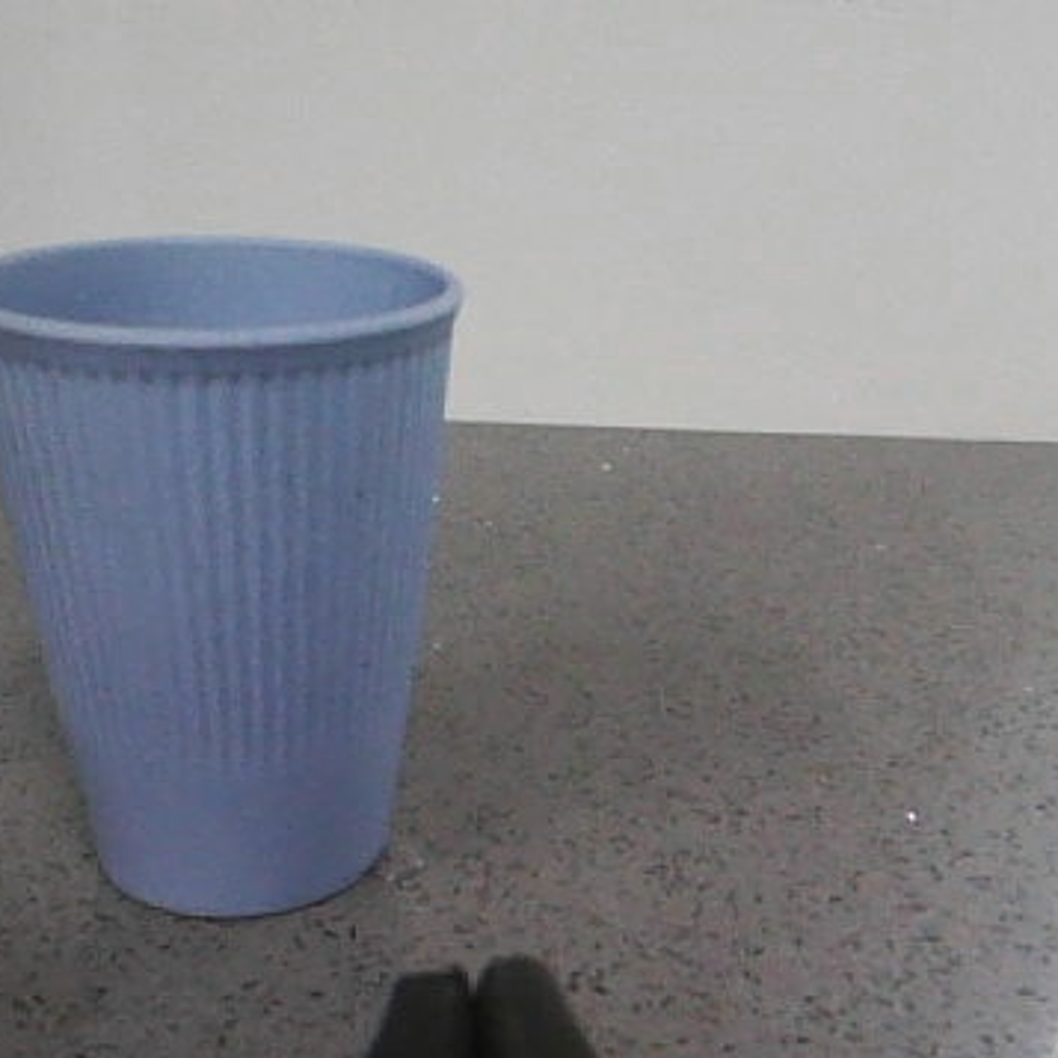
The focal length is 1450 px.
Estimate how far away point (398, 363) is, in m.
0.219
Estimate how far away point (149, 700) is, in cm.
23.7
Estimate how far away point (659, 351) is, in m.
0.550
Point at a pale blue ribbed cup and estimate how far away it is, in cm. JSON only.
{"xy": [211, 407], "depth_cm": 20.9}
